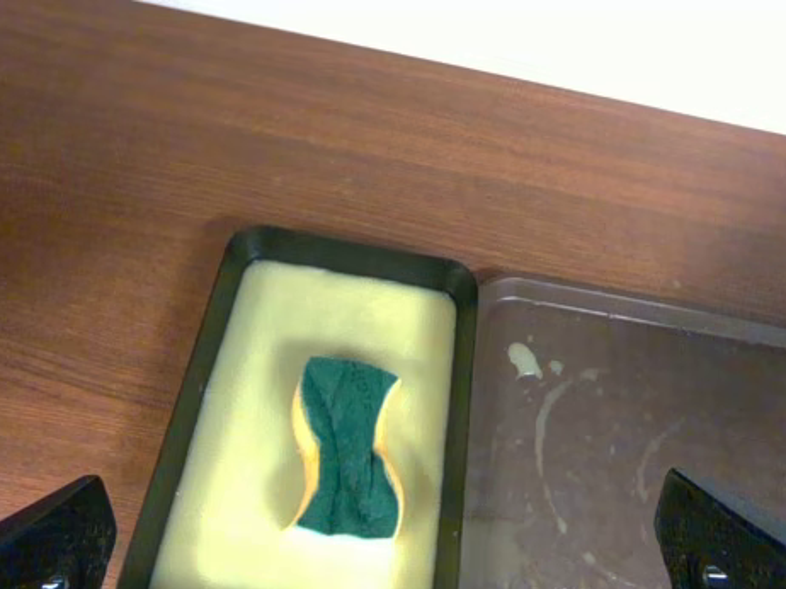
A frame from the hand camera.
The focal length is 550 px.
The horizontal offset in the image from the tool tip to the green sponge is 0.028 m to the left.
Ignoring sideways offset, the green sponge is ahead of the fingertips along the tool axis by 0.213 m.
